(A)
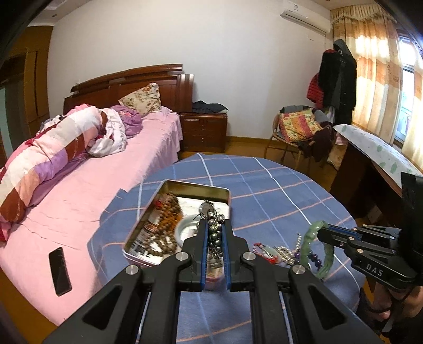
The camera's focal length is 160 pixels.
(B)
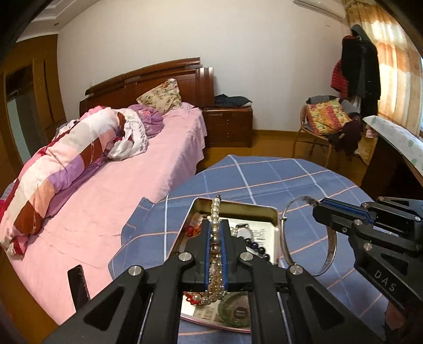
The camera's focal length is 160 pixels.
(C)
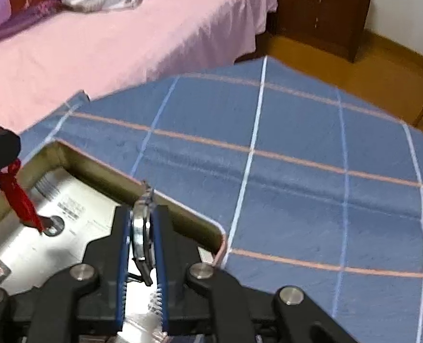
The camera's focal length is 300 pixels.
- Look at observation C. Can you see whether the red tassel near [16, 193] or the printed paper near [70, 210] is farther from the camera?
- The printed paper is further away.
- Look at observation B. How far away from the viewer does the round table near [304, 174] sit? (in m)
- It's 0.39 m away.
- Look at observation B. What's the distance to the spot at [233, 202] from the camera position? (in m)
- The depth is 0.28 m.
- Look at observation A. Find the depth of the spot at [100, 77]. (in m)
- The camera is 1.44 m from the spot at [100, 77].
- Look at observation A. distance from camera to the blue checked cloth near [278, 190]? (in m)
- That's 0.42 m.
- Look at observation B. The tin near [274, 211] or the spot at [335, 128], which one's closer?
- The tin near [274, 211] is nearer the lens.
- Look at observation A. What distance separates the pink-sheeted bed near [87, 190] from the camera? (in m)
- The camera is 0.57 m from the pink-sheeted bed near [87, 190].
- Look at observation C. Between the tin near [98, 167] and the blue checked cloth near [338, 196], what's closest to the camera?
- The tin, I think.
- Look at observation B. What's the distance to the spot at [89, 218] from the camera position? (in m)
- Roughly 0.49 m from the viewpoint.
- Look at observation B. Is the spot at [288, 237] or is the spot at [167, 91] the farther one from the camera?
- I'd go with the spot at [167, 91].
